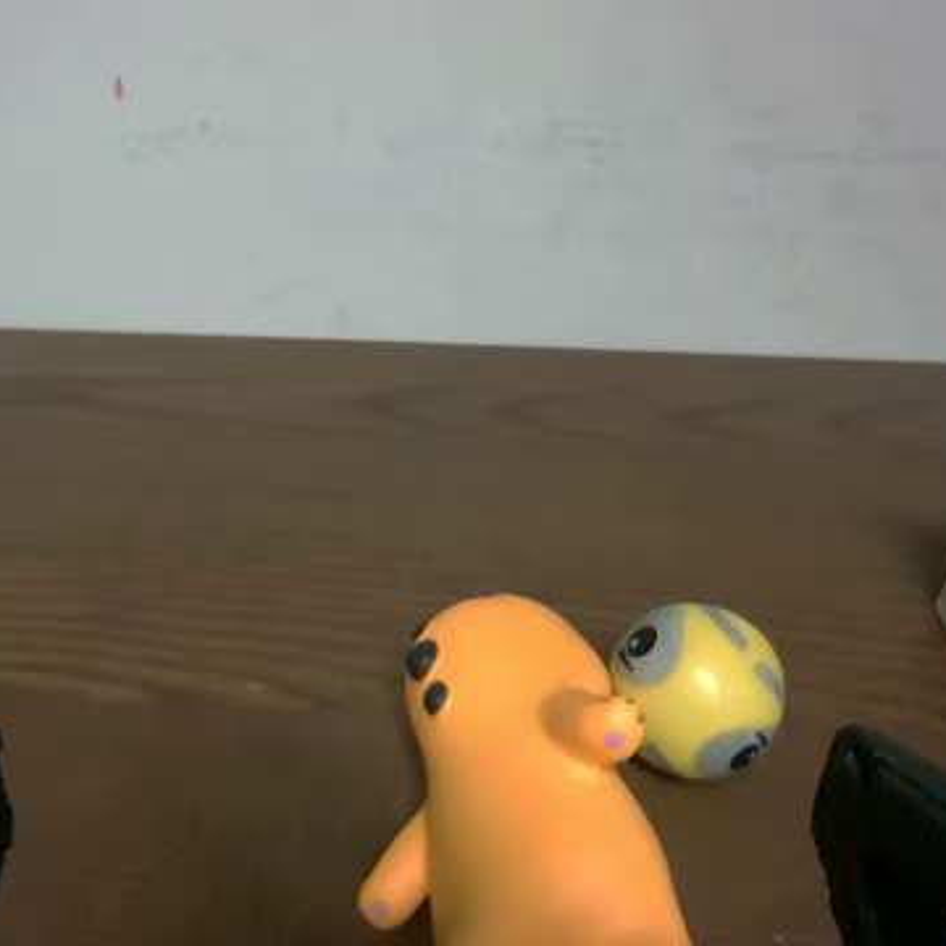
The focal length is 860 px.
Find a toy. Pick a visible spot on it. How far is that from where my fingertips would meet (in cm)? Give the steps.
Where the fingertips would meet: pixel (390, 777), depth ≈ 9.5 cm
Toy: pixel (695, 660), depth ≈ 28.1 cm
Forward = object depth - fingertip depth = 28.1 - 9.5 = 18.6 cm
Right of the fingertips ≈ 9.8 cm
Down from the fingertips ≈ 2.7 cm
Straight-line distance = √(forward² + right² + down²) = √(18.6² + 9.8² + 2.7²) = 21.2 cm
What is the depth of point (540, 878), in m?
0.201
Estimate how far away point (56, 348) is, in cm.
58.5
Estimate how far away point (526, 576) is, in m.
0.389
